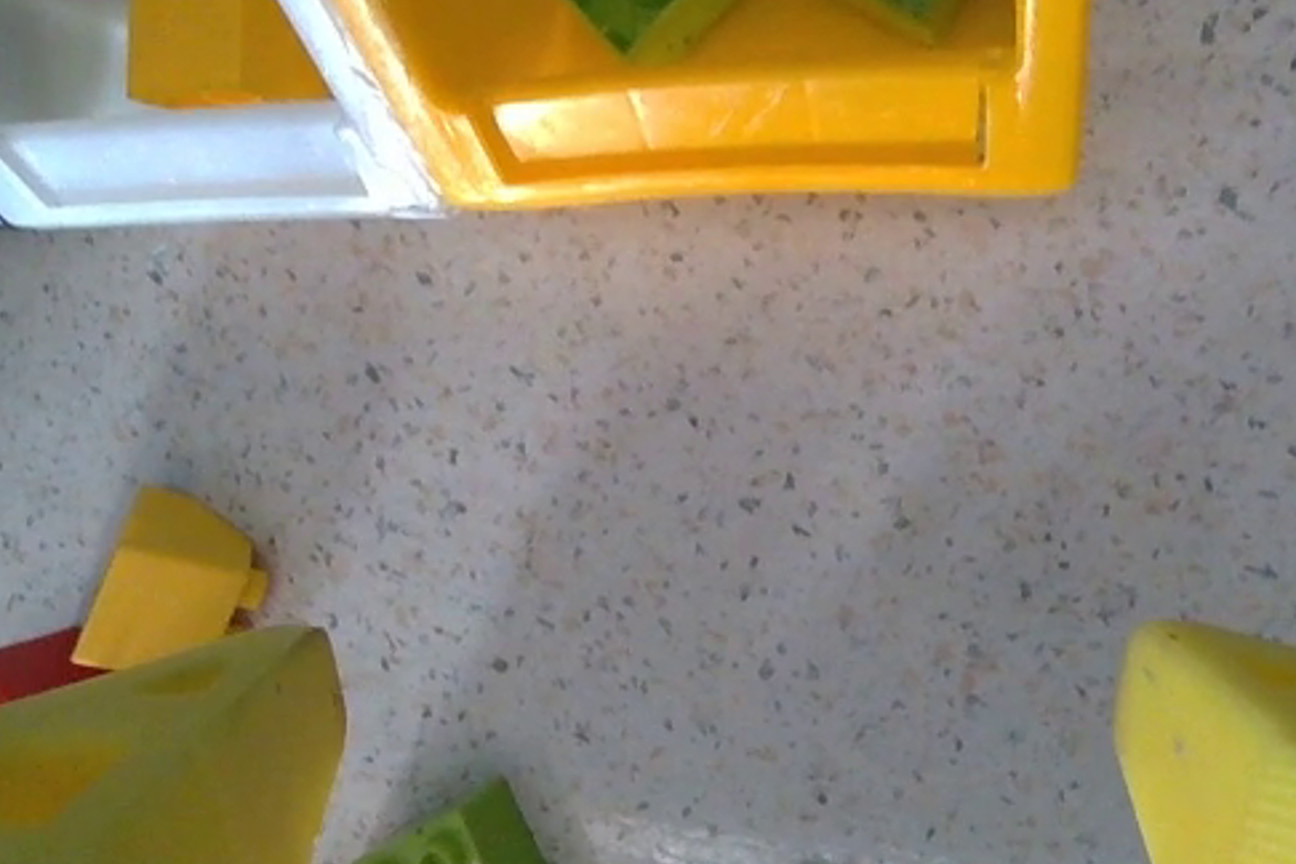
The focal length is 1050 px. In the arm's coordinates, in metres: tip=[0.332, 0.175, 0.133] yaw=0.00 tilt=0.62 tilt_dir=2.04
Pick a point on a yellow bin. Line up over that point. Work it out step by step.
Yellow bin: pixel (761, 134)
Spot straight below the gripper: (913, 513)
Offset right in the picture ≈ -0.020 m
Offset up in the picture ≈ 0.070 m
Picture right, in the arm's axes = (cos(yaw), sin(yaw)) = (cos(0.00), sin(0.00)) = (1.000, 0.000)
Picture up, in the arm's axes = (-sin(yaw), cos(yaw)) = (0.000, 1.000)
Move = offset right * picture right + offset up * picture up = -0.020 * (1.000, 0.000) + 0.070 * (0.000, 1.000) = (-0.020, 0.070) m
New position = tip + move = (0.332, 0.175) + (-0.020, 0.070) = (0.312, 0.245) m
Length of the move = sqrt((-0.020)^2 + 0.070^2) = 0.073 m
Lined up to begin with (within 0.02 m)? 0.073 >= 0.02, so no
